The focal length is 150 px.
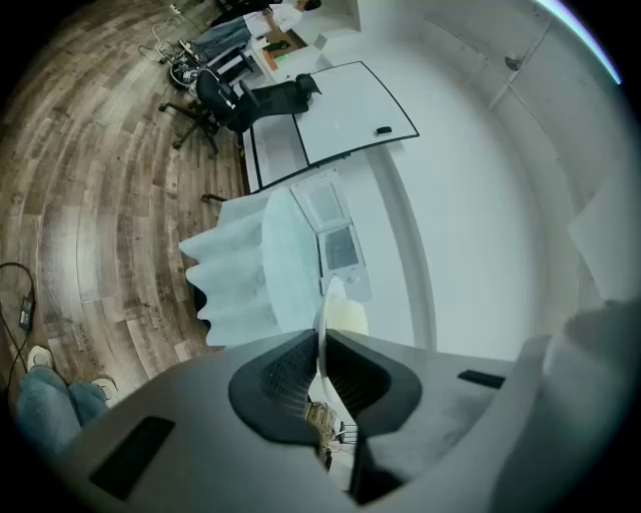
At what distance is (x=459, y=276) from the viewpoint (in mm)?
964

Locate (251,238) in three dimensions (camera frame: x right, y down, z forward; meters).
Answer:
(-0.206, -0.052, 0.429)

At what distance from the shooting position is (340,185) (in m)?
0.740

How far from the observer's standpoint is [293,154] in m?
1.418

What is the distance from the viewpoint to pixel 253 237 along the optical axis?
0.428 m

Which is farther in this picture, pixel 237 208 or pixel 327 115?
pixel 327 115

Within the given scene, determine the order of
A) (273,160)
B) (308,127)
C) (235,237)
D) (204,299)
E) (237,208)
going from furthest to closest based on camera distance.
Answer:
(273,160) → (308,127) → (204,299) → (237,208) → (235,237)

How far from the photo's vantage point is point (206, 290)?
0.450 metres

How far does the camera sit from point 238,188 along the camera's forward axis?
1.487 meters

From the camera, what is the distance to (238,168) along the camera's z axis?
1543 millimetres

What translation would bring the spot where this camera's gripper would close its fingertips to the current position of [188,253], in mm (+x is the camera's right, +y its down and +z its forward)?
(-547, -63, 394)

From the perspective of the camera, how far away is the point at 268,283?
386 mm

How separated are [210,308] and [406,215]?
1442 mm

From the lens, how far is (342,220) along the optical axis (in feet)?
3.067

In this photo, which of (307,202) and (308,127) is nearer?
(307,202)

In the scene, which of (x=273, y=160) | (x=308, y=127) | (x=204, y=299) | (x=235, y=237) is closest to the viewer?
(x=235, y=237)

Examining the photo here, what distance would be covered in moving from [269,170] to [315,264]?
1.298m

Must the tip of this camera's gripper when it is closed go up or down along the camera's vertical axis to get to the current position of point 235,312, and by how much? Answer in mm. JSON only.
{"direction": "down", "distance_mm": 114}

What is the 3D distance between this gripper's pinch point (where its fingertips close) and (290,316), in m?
0.370

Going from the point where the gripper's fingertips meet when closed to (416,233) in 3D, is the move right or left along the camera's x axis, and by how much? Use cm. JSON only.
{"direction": "right", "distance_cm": 76.8}

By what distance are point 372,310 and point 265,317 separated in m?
1.143

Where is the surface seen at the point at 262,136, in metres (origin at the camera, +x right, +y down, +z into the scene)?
(-0.701, -1.458, 1.491)

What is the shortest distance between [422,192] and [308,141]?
0.988 m

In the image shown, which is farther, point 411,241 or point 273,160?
point 273,160

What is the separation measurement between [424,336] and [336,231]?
1.296m

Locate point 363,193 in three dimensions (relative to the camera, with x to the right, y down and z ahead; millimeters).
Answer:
(376, -556, 1257)

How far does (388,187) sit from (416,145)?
0.453 metres
